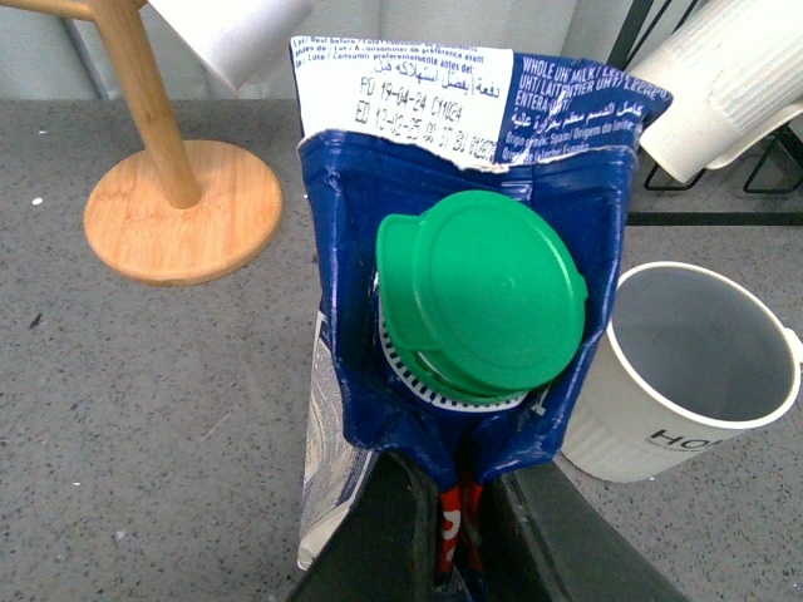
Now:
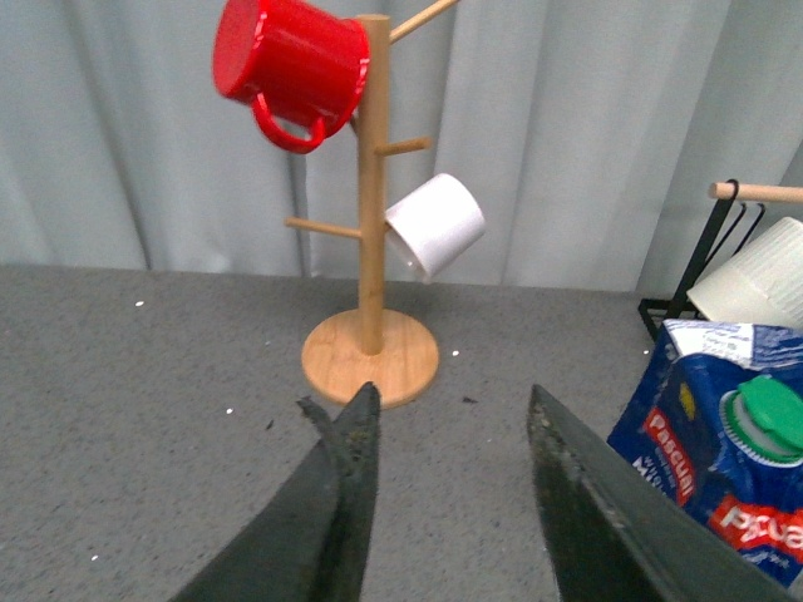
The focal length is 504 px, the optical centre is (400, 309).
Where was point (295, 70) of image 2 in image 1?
out of view
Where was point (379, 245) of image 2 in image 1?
[133, 35]
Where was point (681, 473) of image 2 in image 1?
hidden
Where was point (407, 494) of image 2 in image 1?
[228, 398]
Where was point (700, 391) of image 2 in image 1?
moved
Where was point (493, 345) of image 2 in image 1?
hidden
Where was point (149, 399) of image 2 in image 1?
out of view
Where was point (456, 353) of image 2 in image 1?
hidden
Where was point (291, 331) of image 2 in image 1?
[75, 181]
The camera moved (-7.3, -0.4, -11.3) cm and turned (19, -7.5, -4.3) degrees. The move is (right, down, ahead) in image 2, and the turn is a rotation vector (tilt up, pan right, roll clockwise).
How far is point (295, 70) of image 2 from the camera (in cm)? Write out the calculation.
Match in image 1: out of view, so can't triangulate
Depth by eye ≈ 27.9 cm
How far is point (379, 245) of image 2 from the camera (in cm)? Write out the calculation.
Match in image 1: (133, 35)
Lens distortion: small
Corrected for the turn = (133, 35) rotated by (-19, 7.5, 4.3) degrees = (248, 219)
Parallax in x = 248 - 379 = -131 px
Pixels from centre = 248 - 400 = -152 px
Depth = (focal length · move right - pixels from centre · move ahead) / parallax = (504 · (-7.3) - (-152) · (-11.3)) / (-131) = (-3679.2 - 1717.6) / (-131) = -5396.8 / (-131) = 41.2 cm
